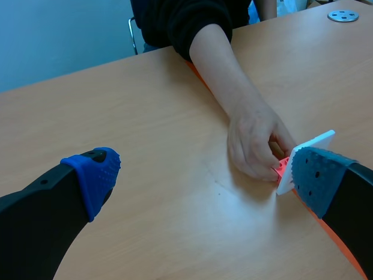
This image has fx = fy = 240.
- Depth-wise, which is further back, point (318, 58) or point (130, 20)?
= point (130, 20)
- Which is farther from the spot the photo was taken from, point (286, 254) or point (28, 53)?
= point (28, 53)
- hey which is further back, point (65, 168) or point (193, 75)
= point (193, 75)
- Depth of point (270, 93) from the viewer (centimetres)? Round it. Just the number.
= 45
- How far is point (286, 254) away from point (193, 75) (centimetres)? Round it. Just the number.
= 39
- what's the real distance point (130, 20) to point (270, 93)
In centimetres, please. Round it. Just the number.
= 72
